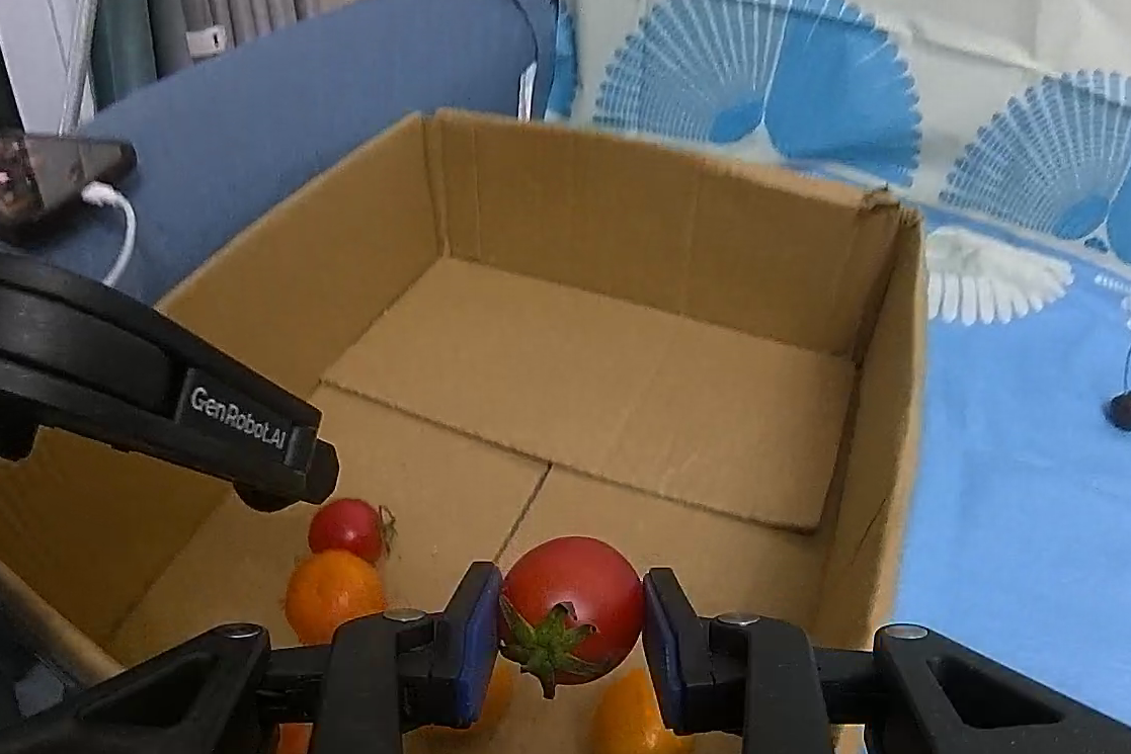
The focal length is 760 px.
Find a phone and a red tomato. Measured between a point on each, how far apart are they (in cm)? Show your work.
Phone: at (9, 182), depth ≈ 29.2 cm
Red tomato: at (571, 602), depth ≈ 12.9 cm
Offset across the image ≈ 32.0 cm
Depth offset = 29.2 − 12.9 = 16.3 cm
Distance = √(offset across the image² + depth offset²) = √(32.0² + 16.3²) = 35.9 cm
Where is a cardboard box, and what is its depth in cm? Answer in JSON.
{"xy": [538, 333], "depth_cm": 41.8}
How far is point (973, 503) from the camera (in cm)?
35.8
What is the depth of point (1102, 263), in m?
0.50
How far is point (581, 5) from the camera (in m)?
0.57
